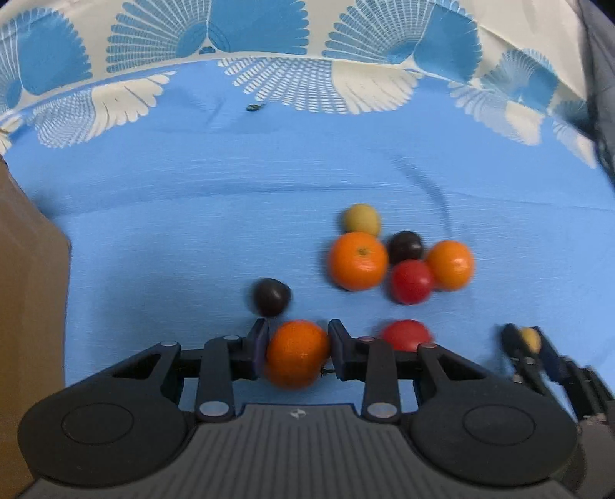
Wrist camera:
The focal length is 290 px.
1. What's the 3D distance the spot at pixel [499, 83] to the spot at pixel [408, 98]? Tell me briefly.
Roughly 27.6 cm in a straight line.
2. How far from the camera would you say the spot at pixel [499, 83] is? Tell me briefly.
36.5 cm from the camera.
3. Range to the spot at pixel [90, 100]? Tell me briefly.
It's 24.2 cm away.
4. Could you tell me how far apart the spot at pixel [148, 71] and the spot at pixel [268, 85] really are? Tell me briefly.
Approximately 16.5 cm.
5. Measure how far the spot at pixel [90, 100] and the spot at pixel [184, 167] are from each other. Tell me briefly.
I get 20.0 cm.
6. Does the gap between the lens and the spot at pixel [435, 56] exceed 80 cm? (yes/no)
No
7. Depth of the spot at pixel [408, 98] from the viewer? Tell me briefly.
It's roughly 30.5 cm from the lens.
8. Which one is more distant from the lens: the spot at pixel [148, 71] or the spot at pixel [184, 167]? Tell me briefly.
I think the spot at pixel [148, 71].
